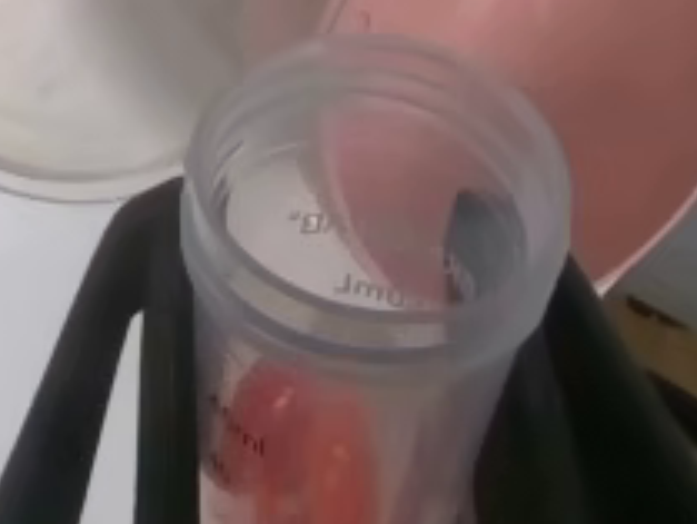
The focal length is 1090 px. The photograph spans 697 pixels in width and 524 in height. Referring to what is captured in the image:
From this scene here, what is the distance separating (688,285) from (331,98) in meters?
0.67

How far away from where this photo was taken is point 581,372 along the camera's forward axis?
9.7 centimetres

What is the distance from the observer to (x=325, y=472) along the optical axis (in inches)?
4.12

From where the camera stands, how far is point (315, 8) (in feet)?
0.69

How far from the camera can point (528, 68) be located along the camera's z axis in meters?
0.32

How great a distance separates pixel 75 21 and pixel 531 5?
0.13m

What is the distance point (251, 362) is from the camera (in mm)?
98

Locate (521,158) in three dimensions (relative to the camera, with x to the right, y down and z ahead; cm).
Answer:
(1.7, -1.0, 11.0)

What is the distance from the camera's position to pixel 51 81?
0.825ft

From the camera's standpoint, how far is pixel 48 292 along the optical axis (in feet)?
0.90

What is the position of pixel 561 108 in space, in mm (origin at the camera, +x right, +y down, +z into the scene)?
(59, -43, 313)

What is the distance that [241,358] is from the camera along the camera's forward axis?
0.323ft

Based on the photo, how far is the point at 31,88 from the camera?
0.25 meters

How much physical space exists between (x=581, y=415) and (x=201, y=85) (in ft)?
0.66

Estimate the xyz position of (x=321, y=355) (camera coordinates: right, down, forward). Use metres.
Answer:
(-0.003, 0.008, 0.094)
